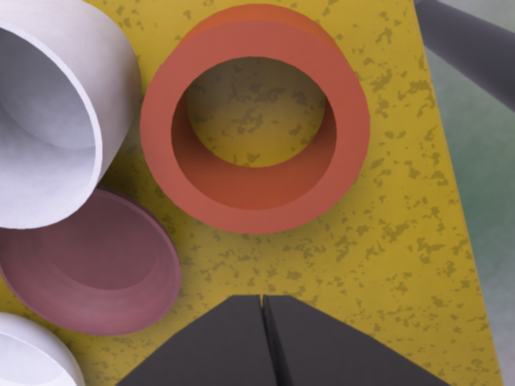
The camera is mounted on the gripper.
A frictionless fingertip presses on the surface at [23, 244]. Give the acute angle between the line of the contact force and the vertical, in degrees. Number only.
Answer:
46
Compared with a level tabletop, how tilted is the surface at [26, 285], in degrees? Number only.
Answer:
62
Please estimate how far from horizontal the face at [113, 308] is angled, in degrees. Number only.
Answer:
47
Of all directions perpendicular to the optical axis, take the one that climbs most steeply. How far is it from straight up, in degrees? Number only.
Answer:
60
